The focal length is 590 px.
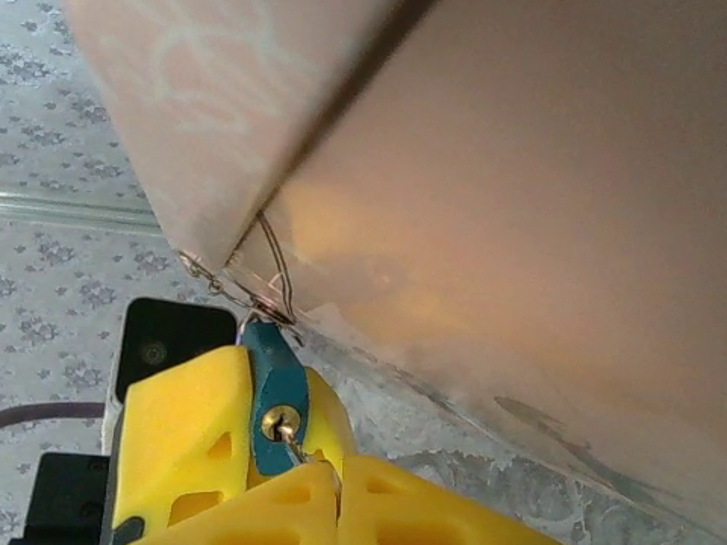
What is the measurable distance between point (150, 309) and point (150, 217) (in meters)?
0.686

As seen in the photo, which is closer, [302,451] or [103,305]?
[302,451]

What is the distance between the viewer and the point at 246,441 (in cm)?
11.9

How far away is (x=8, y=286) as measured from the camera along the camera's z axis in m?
0.770

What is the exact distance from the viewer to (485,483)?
12.10 inches

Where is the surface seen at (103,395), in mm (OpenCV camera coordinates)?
(-336, 160, 745)

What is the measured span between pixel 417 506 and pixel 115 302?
2.650 feet

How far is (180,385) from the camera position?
12.8 cm

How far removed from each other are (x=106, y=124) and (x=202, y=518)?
723mm

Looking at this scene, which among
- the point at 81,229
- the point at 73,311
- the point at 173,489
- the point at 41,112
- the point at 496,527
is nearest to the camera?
the point at 496,527

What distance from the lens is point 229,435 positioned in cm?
11.7

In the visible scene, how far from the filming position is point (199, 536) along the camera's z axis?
2.68 inches

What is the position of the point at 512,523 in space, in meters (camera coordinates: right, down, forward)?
(0.018, 0.030, 0.072)

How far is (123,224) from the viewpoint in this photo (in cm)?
84.5

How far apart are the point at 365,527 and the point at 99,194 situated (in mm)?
860

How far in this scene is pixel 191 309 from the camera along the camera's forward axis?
0.705ft

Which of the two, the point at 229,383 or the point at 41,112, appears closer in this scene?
the point at 229,383

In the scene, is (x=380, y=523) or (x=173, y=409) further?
(x=173, y=409)

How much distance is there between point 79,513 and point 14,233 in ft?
2.537

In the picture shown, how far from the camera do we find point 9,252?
2.593 ft

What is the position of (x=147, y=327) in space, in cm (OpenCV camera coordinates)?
(-7.6, 1.9, 20.4)

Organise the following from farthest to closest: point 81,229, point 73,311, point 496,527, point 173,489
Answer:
point 81,229 > point 73,311 > point 173,489 > point 496,527

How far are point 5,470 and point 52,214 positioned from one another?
0.351 meters
